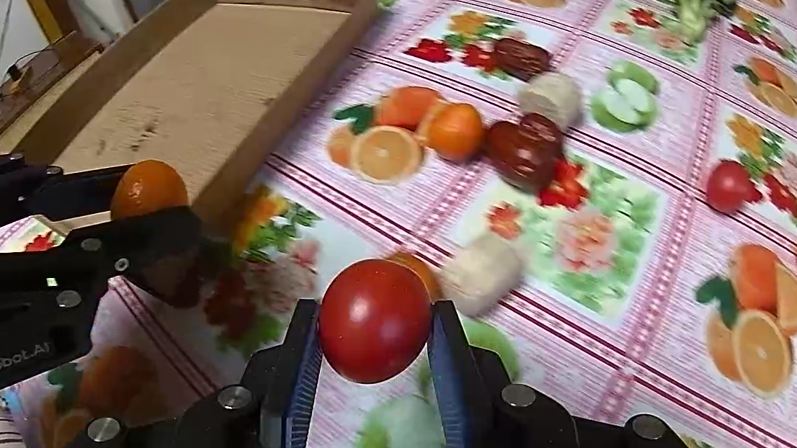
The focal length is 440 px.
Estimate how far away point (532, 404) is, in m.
0.076
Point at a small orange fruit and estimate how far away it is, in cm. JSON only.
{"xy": [454, 130], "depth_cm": 23.8}
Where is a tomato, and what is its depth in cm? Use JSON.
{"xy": [374, 309], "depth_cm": 10.5}
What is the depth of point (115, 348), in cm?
19.8
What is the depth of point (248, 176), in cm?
25.5
